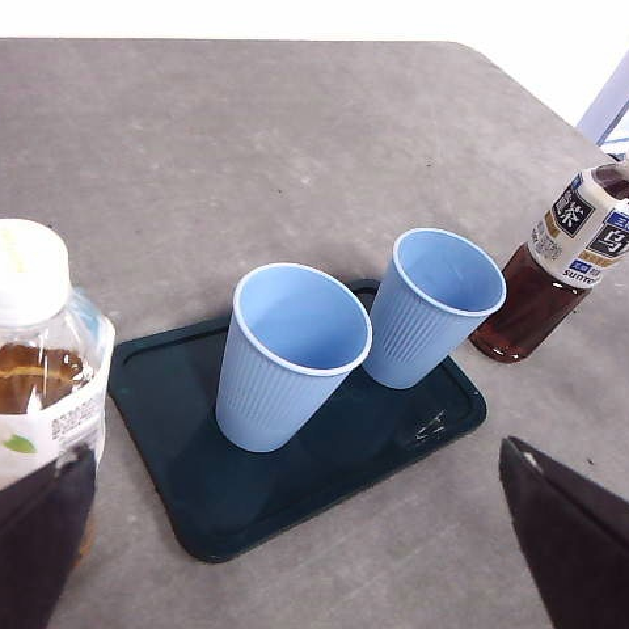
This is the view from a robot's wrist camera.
Question: Is the pale bottle at pixel 12,372 to the gripper's left or to its right?
[a] right
[b] left
Answer: b

Question: Along the gripper's pointing direction, would the pale bottle at pixel 12,372 lie beyond a 1.7 in advance?
[a] Yes
[b] No
Answer: a

